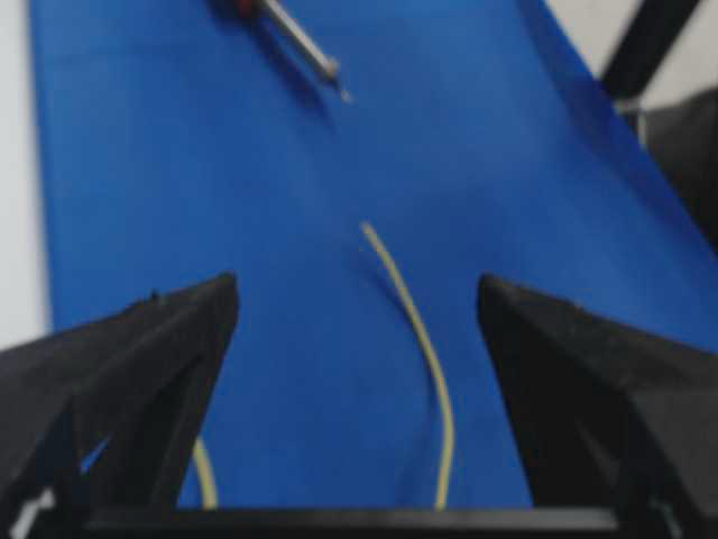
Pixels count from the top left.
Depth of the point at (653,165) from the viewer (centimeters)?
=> Roughly 37.8cm from the viewpoint.
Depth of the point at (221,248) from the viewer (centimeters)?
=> Roughly 31.8cm from the viewpoint.
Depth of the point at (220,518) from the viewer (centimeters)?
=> Roughly 7.5cm from the viewpoint.
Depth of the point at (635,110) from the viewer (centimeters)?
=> Roughly 39.8cm from the viewpoint.
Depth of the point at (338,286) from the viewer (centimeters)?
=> Roughly 31.4cm from the viewpoint.
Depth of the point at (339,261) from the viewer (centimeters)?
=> Roughly 32.2cm from the viewpoint.
